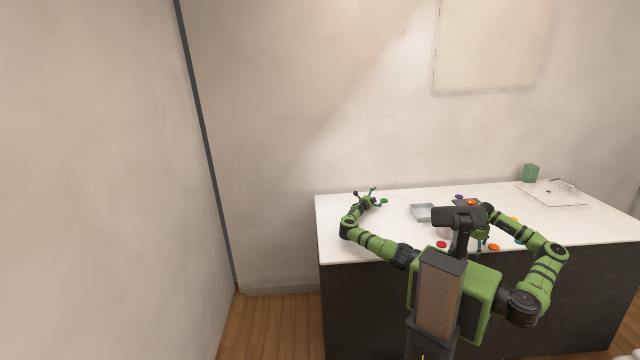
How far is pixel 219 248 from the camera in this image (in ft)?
6.918

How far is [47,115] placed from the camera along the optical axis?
2.570 feet

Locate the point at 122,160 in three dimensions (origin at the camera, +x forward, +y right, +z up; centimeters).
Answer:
(108.4, -72.7, 7.2)

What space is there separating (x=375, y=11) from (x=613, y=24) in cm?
142.3

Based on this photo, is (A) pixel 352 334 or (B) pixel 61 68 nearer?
(B) pixel 61 68

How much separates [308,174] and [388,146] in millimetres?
568

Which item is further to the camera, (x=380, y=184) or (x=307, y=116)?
(x=380, y=184)

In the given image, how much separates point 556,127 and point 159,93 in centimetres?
241.2

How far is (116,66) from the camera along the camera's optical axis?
42.76 inches

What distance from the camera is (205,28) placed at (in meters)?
1.629

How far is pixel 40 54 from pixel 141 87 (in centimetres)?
47.2

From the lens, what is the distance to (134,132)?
117.1 cm

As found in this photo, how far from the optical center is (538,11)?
1.677 meters

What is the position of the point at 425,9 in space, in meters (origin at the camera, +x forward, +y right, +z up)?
(1.650, 0.591, 0.955)

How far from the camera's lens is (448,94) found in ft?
6.054

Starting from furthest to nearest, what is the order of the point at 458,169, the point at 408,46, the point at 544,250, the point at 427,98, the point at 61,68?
the point at 458,169 > the point at 427,98 > the point at 408,46 > the point at 544,250 > the point at 61,68

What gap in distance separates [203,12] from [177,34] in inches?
7.63

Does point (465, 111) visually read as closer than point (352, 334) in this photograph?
No

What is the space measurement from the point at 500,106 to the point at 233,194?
1.855 meters

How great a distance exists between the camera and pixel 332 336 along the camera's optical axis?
1.594m

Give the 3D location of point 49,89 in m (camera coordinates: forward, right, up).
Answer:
(0.795, -0.730, 0.244)

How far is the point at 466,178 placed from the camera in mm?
2087

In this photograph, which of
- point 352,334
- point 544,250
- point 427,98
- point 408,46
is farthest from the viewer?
point 427,98
